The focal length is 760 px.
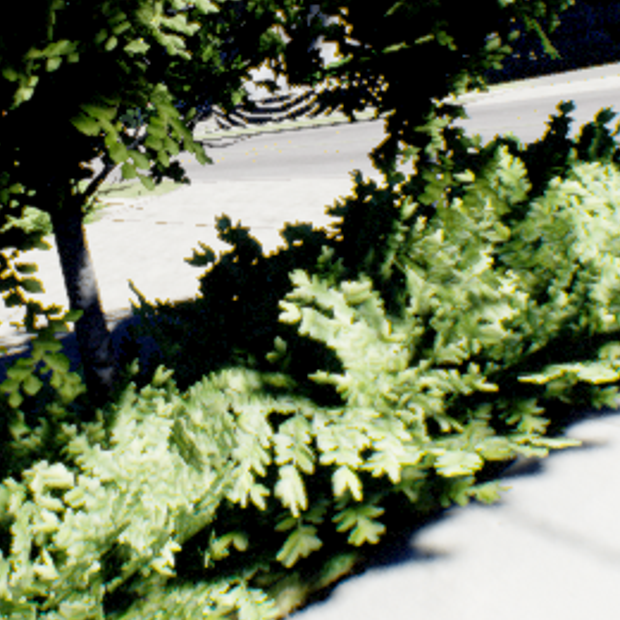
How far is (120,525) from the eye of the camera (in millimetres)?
3370

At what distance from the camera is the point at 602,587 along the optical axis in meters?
3.55

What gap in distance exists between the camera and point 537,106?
66.4 feet

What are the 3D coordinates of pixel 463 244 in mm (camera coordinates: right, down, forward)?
(894, -440, 4878)

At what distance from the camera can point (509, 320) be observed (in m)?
4.37

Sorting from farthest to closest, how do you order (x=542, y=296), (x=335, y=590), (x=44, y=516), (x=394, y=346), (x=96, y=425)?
(x=542, y=296), (x=394, y=346), (x=335, y=590), (x=96, y=425), (x=44, y=516)

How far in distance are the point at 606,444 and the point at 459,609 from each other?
1431mm

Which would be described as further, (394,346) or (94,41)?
(394,346)

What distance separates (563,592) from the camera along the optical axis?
3.56 m

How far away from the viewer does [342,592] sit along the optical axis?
12.3 feet

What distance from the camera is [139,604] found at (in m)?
3.49

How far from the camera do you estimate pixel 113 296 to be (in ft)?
32.3

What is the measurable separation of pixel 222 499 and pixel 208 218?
34.7ft

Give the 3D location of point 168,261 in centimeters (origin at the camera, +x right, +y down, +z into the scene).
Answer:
(-213, -75, 1127)

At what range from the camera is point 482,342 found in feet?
14.6

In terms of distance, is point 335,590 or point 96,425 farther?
point 335,590

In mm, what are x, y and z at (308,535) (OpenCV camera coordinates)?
(-47, 922, 3669)

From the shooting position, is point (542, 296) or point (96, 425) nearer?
point (96, 425)

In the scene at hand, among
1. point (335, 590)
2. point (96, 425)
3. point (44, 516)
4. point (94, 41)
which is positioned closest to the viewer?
point (94, 41)

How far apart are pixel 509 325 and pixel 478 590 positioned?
4.44 ft

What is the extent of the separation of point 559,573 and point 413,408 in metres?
1.03

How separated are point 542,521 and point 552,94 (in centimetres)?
2033

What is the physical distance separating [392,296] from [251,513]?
4.53 ft
